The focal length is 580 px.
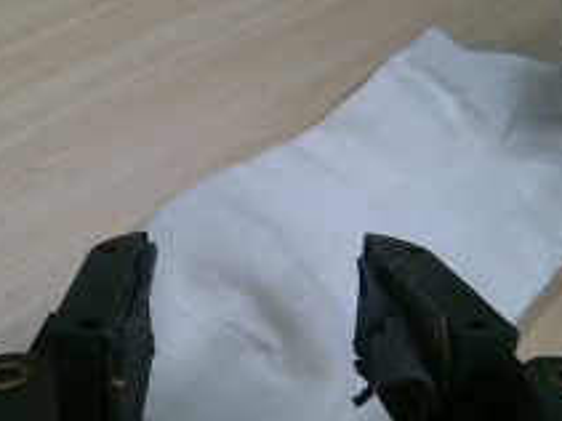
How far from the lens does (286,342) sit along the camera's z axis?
0.129m

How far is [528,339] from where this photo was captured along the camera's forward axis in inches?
6.77

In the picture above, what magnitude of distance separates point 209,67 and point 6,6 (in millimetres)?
69

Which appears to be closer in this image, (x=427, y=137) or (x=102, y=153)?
(x=102, y=153)

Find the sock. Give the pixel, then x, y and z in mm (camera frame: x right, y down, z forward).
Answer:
(387, 185), at (31, -7, 182)

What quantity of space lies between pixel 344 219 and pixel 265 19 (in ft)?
0.304

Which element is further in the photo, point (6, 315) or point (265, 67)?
point (265, 67)

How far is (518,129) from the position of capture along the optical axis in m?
0.210

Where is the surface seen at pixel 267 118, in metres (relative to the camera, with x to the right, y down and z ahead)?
(-0.005, -0.029, 0.190)

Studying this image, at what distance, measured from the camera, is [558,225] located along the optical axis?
191 mm

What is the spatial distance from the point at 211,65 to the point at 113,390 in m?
0.148

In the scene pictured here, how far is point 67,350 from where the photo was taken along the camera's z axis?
0.065 meters

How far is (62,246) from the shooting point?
0.141 metres

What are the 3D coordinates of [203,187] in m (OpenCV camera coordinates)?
(-0.022, -0.006, 0.158)

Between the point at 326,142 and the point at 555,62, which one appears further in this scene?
the point at 555,62

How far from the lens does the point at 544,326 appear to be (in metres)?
0.176

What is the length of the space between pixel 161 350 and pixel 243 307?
0.073ft

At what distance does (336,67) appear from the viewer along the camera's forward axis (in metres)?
0.216
